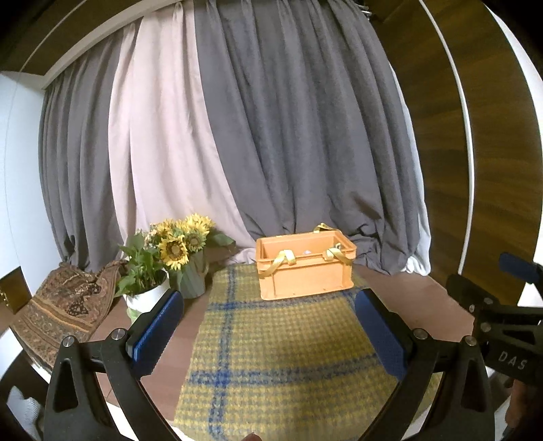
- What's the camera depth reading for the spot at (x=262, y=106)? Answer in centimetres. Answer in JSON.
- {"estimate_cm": 59.3}
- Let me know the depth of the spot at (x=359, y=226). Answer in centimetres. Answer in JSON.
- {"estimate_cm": 75.0}
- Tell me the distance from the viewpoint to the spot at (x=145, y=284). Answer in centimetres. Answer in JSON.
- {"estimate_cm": 46.8}
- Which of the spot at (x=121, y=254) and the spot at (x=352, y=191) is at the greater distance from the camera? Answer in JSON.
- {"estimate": "spot at (x=121, y=254)"}
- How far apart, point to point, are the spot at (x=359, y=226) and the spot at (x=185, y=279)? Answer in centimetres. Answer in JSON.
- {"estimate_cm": 65.1}
